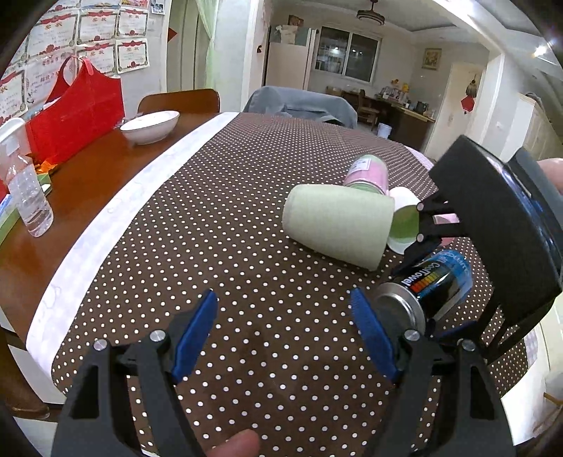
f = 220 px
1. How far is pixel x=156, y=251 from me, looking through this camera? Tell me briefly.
The camera is separated from pixel x=156, y=251 by 21.0cm.
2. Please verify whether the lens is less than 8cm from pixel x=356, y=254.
no
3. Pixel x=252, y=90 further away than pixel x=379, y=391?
yes
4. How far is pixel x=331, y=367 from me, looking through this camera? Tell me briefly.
The z-distance from the camera to pixel x=331, y=367 is 14.7cm.
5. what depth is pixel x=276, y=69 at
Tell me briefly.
The distance between the lens and pixel x=276, y=69 is 285.0cm.
